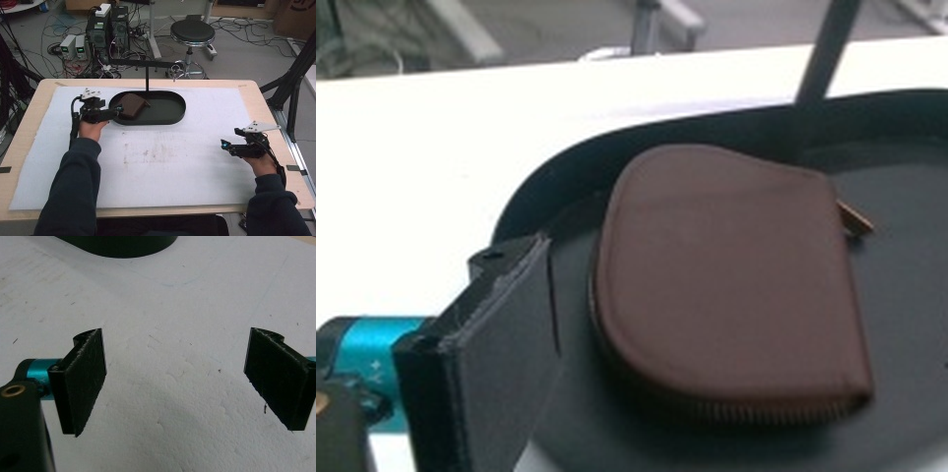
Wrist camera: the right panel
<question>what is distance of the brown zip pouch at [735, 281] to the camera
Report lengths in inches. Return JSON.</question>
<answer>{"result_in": 7.6}</answer>
